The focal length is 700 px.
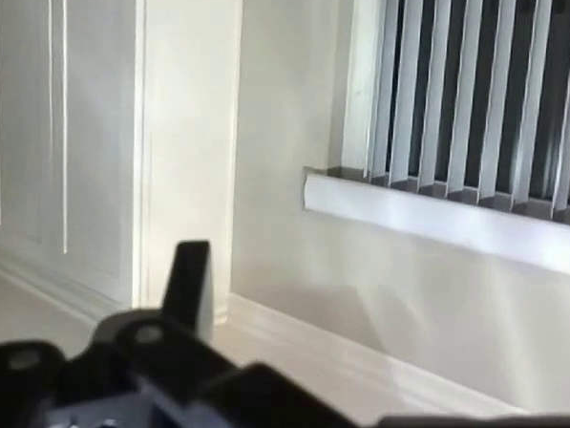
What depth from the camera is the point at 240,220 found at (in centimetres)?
202.1

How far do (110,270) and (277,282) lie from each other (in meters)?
0.460

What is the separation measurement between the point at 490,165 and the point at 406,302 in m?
0.392

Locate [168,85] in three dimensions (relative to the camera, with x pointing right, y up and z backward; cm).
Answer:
(-29.7, 32.8, -177.5)

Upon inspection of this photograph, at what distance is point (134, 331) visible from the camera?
0.115 metres

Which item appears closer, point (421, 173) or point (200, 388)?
point (200, 388)

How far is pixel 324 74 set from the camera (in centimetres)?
174.9

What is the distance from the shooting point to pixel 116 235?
1.858 m

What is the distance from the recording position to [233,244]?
6.722 feet

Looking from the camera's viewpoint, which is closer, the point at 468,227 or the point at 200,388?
the point at 200,388

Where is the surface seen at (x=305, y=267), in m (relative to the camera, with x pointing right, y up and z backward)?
(0.053, -0.145, -1.893)

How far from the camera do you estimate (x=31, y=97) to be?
2.073 m

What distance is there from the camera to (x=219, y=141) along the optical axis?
1918 millimetres

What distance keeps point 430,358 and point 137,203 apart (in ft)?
2.672

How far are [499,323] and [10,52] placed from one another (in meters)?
1.604

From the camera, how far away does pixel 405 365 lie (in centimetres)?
172.8

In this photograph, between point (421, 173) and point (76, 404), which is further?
point (421, 173)
